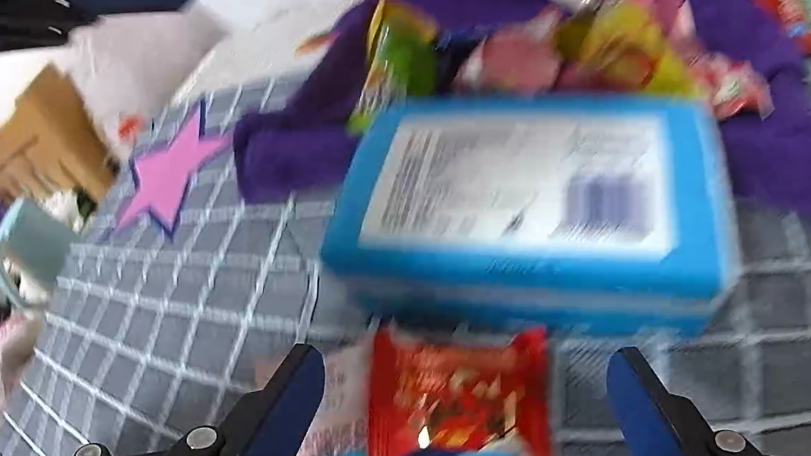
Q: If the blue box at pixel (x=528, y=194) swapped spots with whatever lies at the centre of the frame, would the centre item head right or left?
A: Right
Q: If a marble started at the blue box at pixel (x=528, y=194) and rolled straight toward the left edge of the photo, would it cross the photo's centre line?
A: Yes
